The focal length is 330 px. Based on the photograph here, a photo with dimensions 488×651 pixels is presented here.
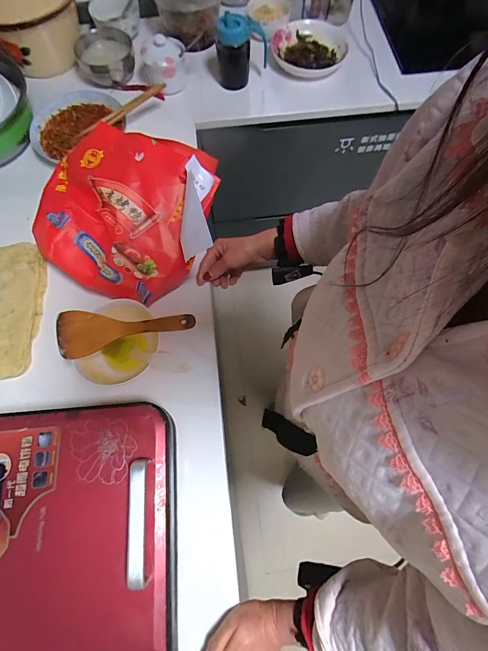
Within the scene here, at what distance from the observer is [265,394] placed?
4.639 feet

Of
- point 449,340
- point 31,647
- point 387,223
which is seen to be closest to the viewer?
point 449,340

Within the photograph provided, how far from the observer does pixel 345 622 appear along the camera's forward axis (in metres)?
0.347

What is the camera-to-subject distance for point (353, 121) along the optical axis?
81.3 centimetres

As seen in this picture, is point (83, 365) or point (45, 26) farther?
point (45, 26)

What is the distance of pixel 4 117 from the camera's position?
25.15 inches

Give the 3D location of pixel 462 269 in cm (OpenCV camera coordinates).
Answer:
(11.3, -2.9, 17.1)

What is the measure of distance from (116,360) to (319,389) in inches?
14.95

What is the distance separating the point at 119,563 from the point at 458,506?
15.09 inches

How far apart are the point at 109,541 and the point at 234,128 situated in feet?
2.700

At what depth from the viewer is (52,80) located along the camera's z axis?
32.16 inches

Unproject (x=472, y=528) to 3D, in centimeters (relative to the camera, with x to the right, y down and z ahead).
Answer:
(12.4, 11.0, 17.9)

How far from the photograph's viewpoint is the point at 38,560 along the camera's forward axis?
0.390 m

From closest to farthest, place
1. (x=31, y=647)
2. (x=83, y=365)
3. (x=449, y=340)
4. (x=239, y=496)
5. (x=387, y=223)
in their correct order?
1. (x=449, y=340)
2. (x=387, y=223)
3. (x=31, y=647)
4. (x=83, y=365)
5. (x=239, y=496)

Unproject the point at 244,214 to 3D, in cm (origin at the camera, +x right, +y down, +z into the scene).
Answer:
(0.1, -34.7, 102.7)

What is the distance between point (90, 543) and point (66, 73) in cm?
99.4

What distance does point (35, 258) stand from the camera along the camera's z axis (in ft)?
1.998

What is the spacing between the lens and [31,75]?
31.57 inches

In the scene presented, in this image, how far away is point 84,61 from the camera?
73.0 centimetres

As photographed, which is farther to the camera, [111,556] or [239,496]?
[239,496]

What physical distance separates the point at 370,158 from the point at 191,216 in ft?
2.227

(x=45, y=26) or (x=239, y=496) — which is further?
(x=239, y=496)

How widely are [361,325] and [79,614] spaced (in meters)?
0.447
